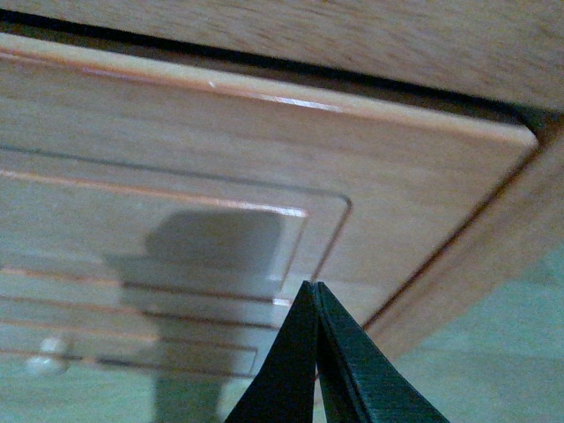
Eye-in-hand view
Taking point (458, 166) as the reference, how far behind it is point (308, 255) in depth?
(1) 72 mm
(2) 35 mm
2
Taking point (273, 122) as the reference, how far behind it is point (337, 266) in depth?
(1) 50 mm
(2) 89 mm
1
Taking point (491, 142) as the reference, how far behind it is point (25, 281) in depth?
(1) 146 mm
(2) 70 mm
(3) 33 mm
2
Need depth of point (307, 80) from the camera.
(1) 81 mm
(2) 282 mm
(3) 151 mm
1
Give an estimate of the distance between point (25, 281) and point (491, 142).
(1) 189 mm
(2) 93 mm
1
